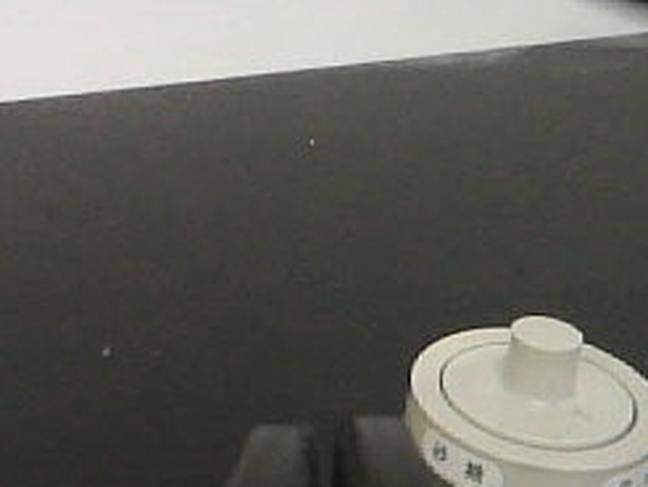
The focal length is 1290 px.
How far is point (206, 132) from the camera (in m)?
0.81
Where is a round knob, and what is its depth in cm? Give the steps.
Position in the image: (541, 367)
Endpoints: (535, 399), (549, 319)
Size in pixels = sqrt((549 - 535)^2 + (399 - 319)^2) = 81 px
Real size ≈ 2.6 cm
Distance = focal length * real size / size in pixels = 1290 * 2.6 / 81 = 41.4 cm
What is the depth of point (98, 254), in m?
0.64
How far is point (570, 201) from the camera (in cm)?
76.3
